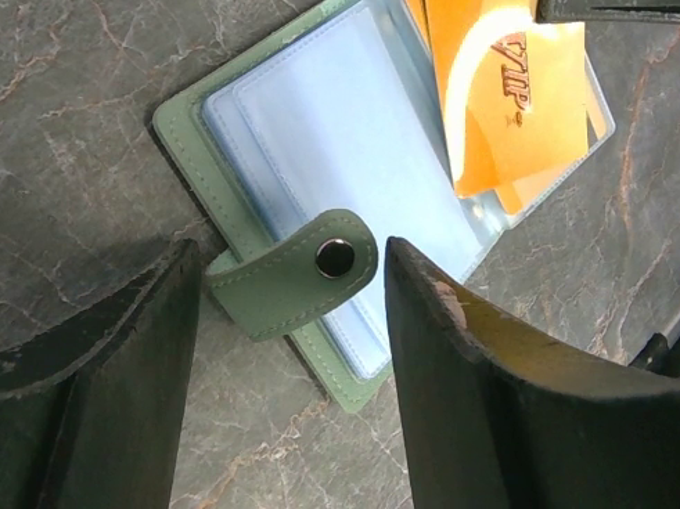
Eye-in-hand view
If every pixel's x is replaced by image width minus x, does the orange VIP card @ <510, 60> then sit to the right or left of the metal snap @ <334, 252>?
left

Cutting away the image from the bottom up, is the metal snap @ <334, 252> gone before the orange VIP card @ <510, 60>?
yes

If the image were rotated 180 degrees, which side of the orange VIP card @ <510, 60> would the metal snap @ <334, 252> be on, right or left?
right

